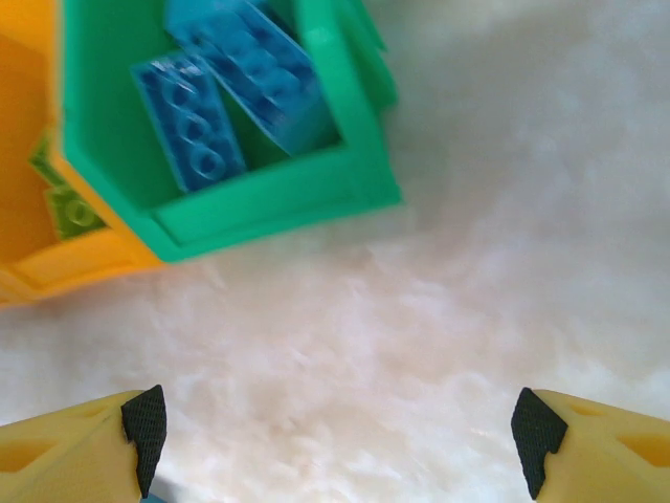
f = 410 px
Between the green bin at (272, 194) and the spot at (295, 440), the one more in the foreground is the green bin at (272, 194).
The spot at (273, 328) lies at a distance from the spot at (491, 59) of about 15.6 cm.
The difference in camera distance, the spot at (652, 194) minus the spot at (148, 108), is -5.0 cm.
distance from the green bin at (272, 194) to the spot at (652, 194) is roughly 13.5 cm
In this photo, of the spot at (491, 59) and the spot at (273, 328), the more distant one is the spot at (273, 328).
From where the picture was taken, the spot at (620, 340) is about 14.0 cm away.
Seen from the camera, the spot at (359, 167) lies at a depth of 13.8 cm.
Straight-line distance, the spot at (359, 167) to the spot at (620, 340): 10.7 cm.
